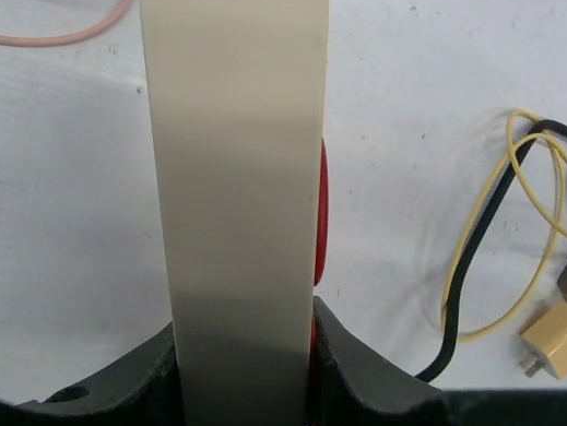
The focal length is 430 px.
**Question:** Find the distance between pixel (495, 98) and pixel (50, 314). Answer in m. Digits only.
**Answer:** 0.282

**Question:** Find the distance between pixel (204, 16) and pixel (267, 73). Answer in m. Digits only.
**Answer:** 0.012

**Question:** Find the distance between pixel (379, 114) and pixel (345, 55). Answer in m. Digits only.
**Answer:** 0.037

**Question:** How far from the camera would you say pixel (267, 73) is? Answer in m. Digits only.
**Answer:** 0.067

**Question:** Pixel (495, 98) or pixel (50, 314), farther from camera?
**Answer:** pixel (495, 98)

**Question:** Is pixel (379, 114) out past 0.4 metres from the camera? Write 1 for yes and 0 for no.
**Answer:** 0

